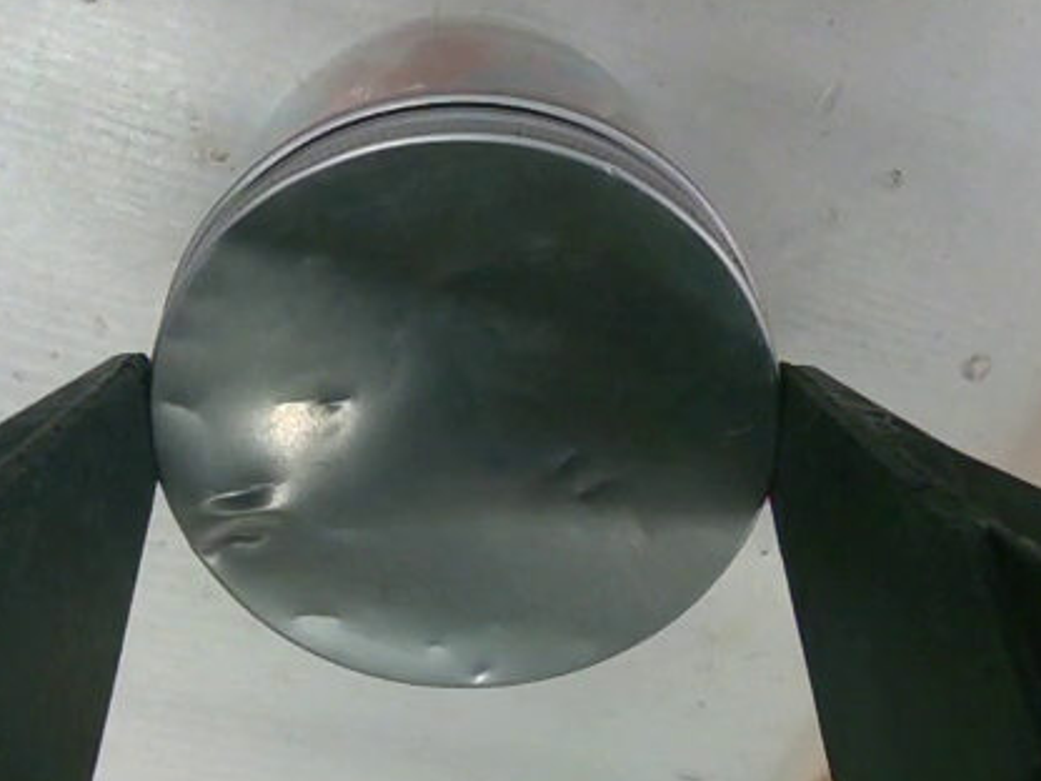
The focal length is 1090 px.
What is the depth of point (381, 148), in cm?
12.8
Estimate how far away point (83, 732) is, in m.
0.117
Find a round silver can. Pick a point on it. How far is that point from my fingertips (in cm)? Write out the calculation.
Where the fingertips would meet: at (460, 380), depth ≈ 14.9 cm
Round silver can: at (464, 384), depth ≈ 13.5 cm
Forward = object depth - fingertip depth = 13.5 - 14.9 = -1.4 cm
Right of the fingertips ≈ 0.1 cm
Down from the fingertips ≈ -0.1 cm
Distance = sqrt(forward^2 + right^2 + down^2) = sqrt((-1.4)^2 + 0.1^2 + (-0.1)^2) = 1.4 cm
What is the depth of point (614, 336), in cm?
13.4
